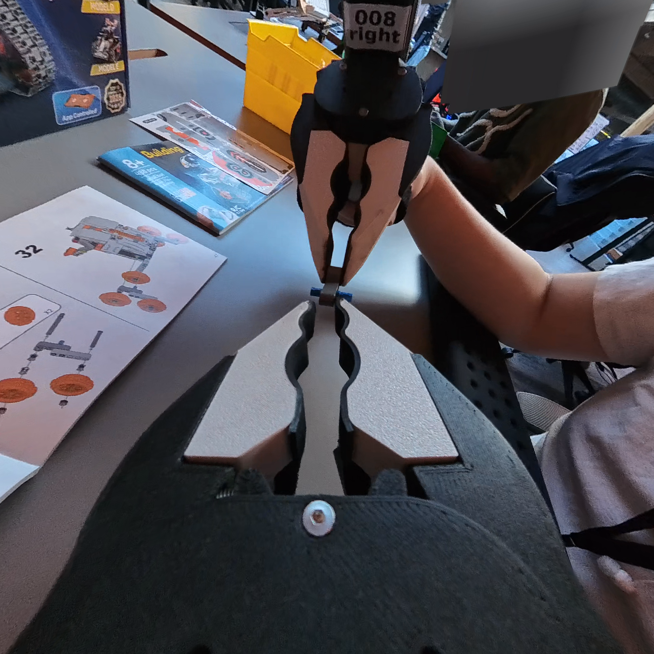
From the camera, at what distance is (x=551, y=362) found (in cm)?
184.7

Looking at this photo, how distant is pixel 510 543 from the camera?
0.050 metres

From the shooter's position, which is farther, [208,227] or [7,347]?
[208,227]

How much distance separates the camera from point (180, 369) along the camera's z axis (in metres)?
0.179

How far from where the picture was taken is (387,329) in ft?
0.961

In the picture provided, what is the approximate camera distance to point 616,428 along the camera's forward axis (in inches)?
9.47

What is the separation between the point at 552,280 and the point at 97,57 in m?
0.511

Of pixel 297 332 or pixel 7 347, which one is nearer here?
pixel 297 332

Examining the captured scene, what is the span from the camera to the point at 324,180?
6.81 inches

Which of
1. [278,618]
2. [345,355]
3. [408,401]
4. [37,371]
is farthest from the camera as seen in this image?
[37,371]

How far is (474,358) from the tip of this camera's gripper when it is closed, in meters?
0.215

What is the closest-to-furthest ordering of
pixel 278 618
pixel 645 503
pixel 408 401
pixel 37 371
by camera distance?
pixel 278 618 → pixel 408 401 → pixel 37 371 → pixel 645 503

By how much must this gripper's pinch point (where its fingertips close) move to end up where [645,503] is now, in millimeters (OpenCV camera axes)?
(238, 145, 51)

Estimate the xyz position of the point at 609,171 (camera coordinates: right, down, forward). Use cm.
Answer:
(83.7, -46.1, 81.4)

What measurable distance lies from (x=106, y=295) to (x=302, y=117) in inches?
6.98

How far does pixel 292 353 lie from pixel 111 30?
369mm

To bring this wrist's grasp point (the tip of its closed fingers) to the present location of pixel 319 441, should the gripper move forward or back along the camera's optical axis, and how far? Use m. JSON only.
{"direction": "forward", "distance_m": 0.039}

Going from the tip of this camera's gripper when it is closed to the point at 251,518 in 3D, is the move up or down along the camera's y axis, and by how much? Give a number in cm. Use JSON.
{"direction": "down", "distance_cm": 4.9}

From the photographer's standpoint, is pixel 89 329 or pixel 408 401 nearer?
pixel 408 401

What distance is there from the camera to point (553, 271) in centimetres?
330.8

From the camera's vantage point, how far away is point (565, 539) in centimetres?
23.1

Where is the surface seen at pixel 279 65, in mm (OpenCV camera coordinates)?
(-71, -389, 409)

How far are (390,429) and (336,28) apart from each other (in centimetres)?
203.2

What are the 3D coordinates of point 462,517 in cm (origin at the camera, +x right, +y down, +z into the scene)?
(2.5, 3.5, 5.0)

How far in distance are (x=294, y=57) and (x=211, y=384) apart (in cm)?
51.4

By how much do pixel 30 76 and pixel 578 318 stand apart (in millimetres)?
529

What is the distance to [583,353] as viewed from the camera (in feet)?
0.983
